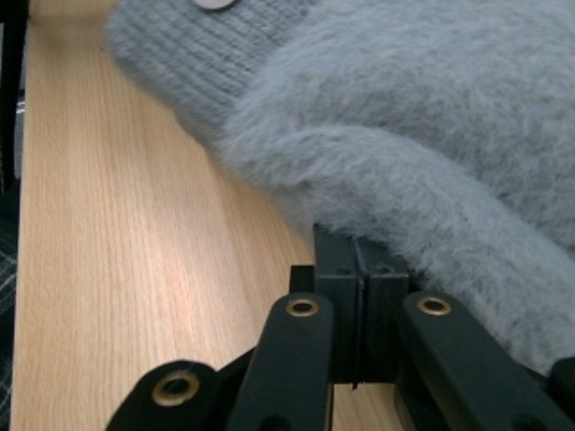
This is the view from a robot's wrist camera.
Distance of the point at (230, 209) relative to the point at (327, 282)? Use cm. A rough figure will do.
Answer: 9
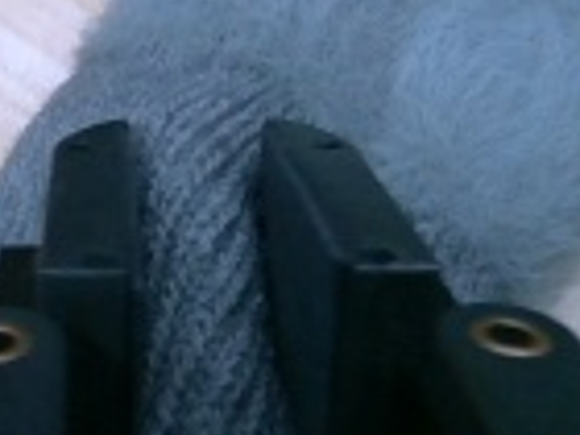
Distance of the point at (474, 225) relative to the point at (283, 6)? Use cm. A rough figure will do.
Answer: 4
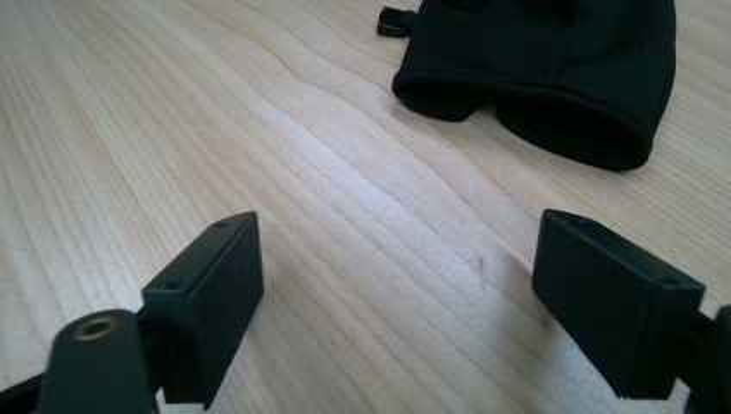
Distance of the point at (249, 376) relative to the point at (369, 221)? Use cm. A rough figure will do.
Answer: 5
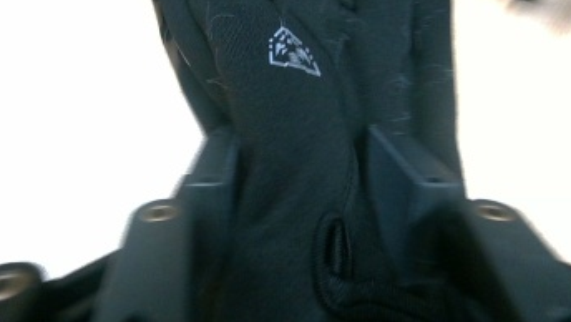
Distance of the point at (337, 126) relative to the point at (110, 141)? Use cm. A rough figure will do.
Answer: 7
